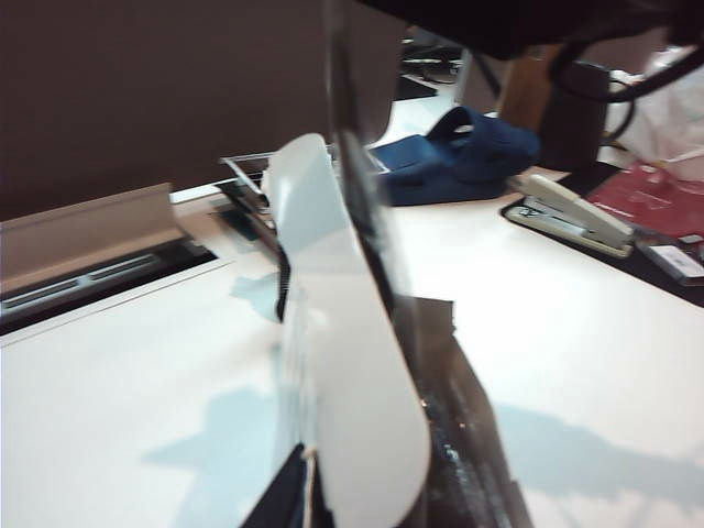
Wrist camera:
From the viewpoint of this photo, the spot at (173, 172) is 60.9 cm away.
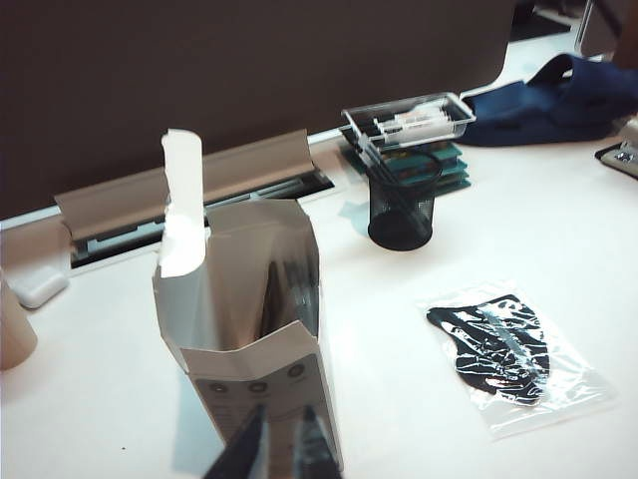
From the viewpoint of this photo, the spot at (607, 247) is 53.9 cm away.
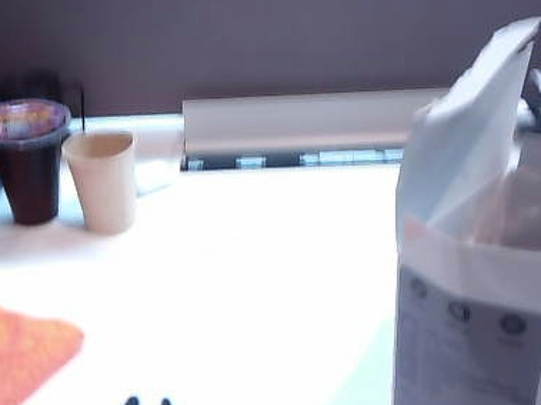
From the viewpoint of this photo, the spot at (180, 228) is 65.9 cm away.
